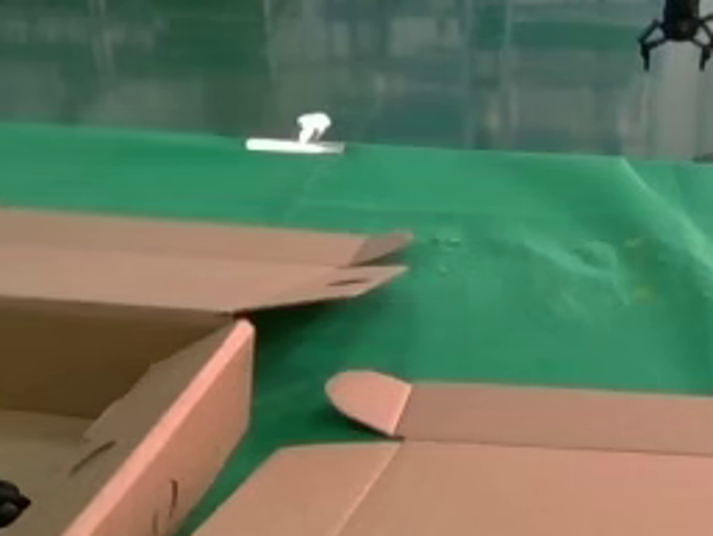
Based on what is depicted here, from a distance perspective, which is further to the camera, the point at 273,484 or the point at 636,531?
the point at 273,484

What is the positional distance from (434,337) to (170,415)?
0.605 ft

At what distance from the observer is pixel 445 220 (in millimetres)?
705

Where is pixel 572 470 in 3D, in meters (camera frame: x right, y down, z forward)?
(0.087, 0.081, 0.430)

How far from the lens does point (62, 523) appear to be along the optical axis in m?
0.351

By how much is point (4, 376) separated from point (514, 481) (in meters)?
0.233

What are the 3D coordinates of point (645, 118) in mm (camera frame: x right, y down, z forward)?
(881, -460, 3238)

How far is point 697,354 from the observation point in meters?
0.518

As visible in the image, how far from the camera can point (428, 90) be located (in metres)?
3.592

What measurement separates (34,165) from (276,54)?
331.1 centimetres

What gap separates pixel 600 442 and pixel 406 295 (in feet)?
0.578

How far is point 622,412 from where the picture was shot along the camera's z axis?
47.5 centimetres

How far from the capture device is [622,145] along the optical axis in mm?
3023

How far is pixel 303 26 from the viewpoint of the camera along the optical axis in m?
4.487

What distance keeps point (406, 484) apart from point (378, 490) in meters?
0.012

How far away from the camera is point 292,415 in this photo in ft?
1.634

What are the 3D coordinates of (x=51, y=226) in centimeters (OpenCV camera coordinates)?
(-18.1, -2.6, 70.8)

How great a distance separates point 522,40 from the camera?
4.195 metres

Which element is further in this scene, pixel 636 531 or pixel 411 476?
pixel 411 476

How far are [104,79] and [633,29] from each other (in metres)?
2.077
